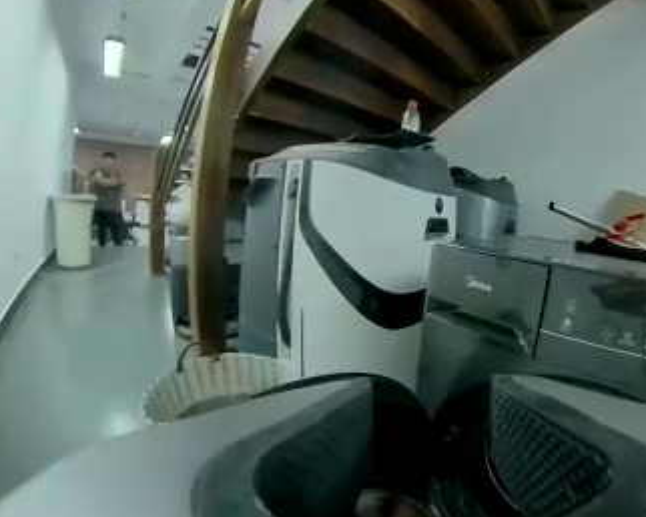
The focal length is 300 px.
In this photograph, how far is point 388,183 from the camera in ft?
2.45

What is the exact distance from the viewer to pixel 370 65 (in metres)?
1.36

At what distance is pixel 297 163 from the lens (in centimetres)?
88.2

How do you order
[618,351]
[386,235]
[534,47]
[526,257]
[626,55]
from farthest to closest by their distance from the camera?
[534,47] > [626,55] > [386,235] > [526,257] > [618,351]

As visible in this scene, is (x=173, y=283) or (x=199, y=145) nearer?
(x=199, y=145)

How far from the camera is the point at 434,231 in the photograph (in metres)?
0.84

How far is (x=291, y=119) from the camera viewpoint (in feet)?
5.32

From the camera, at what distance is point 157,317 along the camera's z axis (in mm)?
2208

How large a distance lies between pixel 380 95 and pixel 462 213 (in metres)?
0.92

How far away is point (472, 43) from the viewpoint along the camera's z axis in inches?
52.06

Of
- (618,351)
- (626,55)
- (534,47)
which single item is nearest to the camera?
(618,351)

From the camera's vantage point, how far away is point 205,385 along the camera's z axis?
0.95 m

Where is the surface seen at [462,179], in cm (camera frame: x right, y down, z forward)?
(62.6, -36.9, 125.8)

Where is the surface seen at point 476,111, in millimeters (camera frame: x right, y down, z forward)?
(928, -957, 1618)

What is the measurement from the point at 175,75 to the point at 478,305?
451.4cm

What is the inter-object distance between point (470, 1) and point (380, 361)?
5.089ft

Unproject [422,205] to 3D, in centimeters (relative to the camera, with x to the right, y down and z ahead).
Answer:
(26.7, -14.7, 79.3)

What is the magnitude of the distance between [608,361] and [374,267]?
0.57 meters

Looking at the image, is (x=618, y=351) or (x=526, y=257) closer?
(x=618, y=351)

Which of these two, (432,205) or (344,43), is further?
(344,43)

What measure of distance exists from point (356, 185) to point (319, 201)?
113mm

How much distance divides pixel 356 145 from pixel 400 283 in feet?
1.31

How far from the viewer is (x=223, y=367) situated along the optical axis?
3.230 feet
